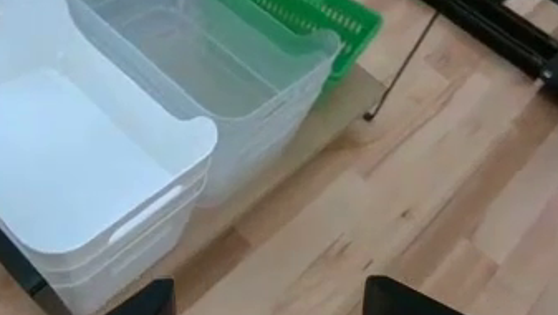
farther object (the spot at column 80, row 219 | the spot at column 345, row 201) = The spot at column 345, row 201.
farther object (the spot at column 30, row 92 | the spot at column 487, row 266) = The spot at column 487, row 266.
d(the spot at column 335, row 186, the spot at column 30, row 92) = 0.31 metres.
